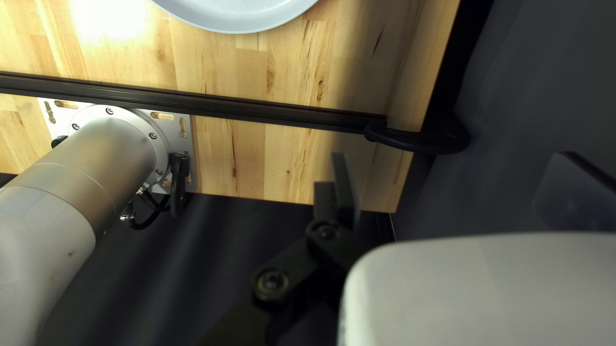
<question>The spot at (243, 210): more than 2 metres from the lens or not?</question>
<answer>No</answer>
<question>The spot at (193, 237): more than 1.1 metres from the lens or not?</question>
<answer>No</answer>
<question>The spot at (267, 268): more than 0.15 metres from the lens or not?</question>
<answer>No</answer>
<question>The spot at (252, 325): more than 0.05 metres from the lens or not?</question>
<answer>Yes</answer>
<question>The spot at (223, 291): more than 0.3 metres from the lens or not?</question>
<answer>Yes</answer>
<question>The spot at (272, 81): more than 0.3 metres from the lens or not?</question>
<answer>Yes</answer>
